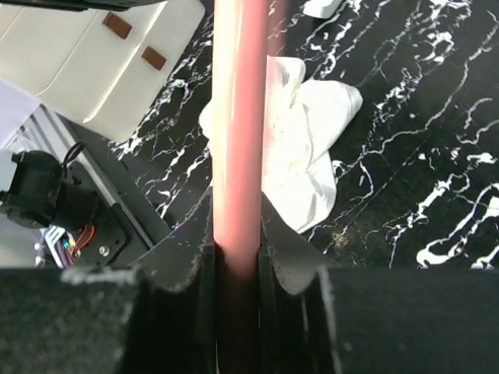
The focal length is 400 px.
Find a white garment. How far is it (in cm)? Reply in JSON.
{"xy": [309, 115], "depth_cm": 45.6}
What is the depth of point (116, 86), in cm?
57.1
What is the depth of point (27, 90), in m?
0.498
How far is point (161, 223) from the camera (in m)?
0.523
